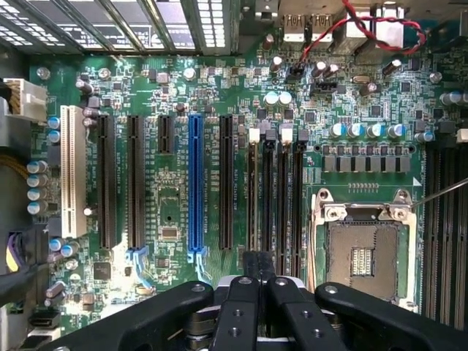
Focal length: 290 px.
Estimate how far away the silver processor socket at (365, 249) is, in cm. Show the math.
Actual size ≈ 6.4 cm
Edge pixels: (326, 249), (415, 250)
Size in pixels = sqrt((415 - 326)^2 + (250 - 249)^2) = 89 px
Depth = focal length * actual size / size in pixels = 290 * 6.4 / 89 = 20.9 cm
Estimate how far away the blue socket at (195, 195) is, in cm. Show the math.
Actual size ≈ 9.3 cm
Edge pixels: (195, 114), (195, 253)
Size in pixels = 253 - 114 = 139 px
Depth = focal length * actual size / size in pixels = 290 * 9.3 / 139 = 19.4 cm
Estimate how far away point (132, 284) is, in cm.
20.0
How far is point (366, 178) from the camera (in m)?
0.199
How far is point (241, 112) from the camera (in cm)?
19.7
